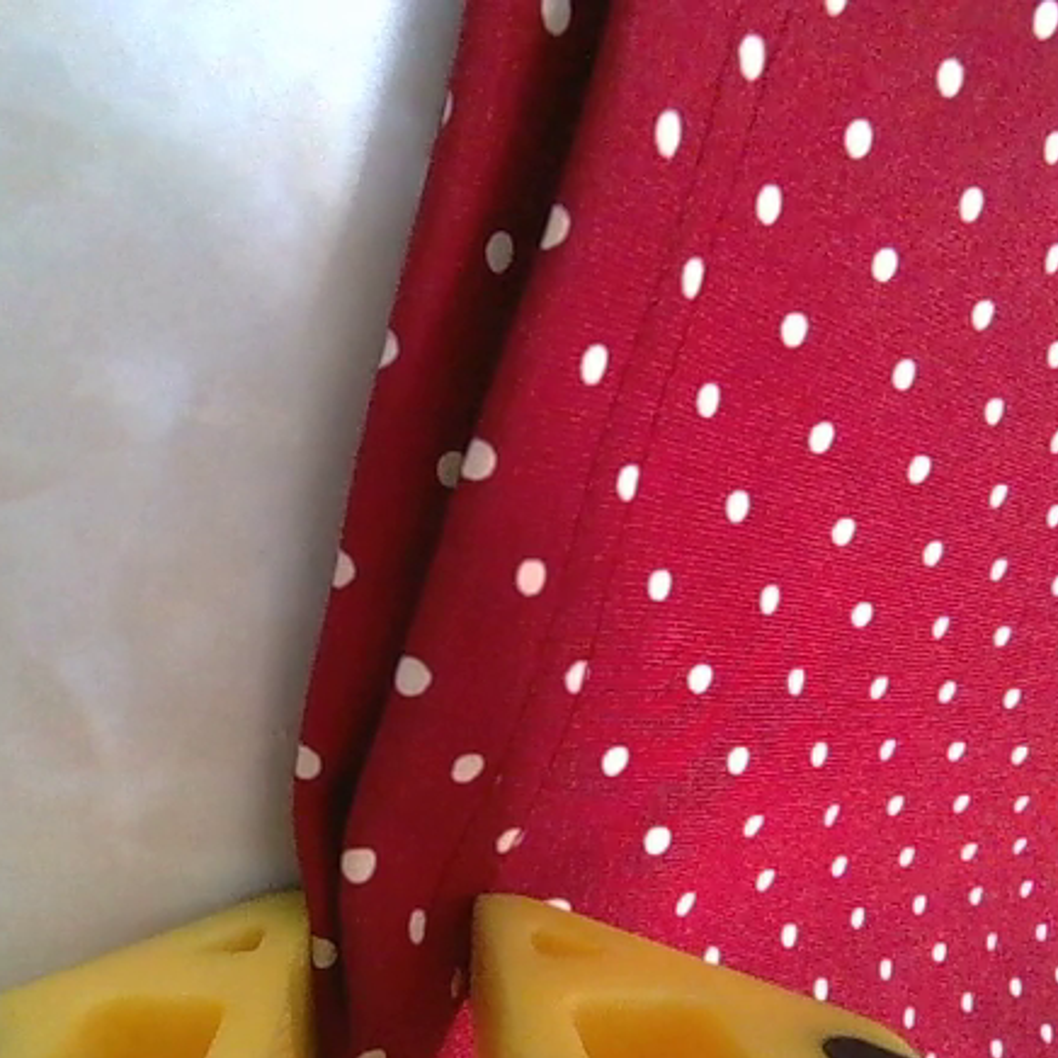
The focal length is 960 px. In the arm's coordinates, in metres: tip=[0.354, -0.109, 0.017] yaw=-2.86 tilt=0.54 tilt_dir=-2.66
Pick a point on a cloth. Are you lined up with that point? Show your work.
Cloth: at (748, 641)
Going straight down, the gripper lands at: (397, 938)
Gap right in the picture ≈ 0.039 m
Gap up in the picture ≈ 0.025 m
Picture right, in the arm's axes = (cos(yaw), sin(yaw)) = (cos(-2.86), sin(-2.86)) = (-0.961, -0.278)
Picture up, in the arm's axes = (-sin(yaw), cos(yaw)) = (0.278, -0.961)
Move = gap right × picture right + gap up × picture up = 0.039 × (-0.961, -0.278) + 0.025 × (0.278, -0.961) = (-0.031, -0.035) m
Target = tip + move = (0.354, -0.109) + (-0.031, -0.035) = (0.323, -0.144) m
Length of the move = √((-0.031)² + (-0.035)²) = 0.047 m
Lined up (within 0.02 m)? 0.047 ≥ 0.02, so no
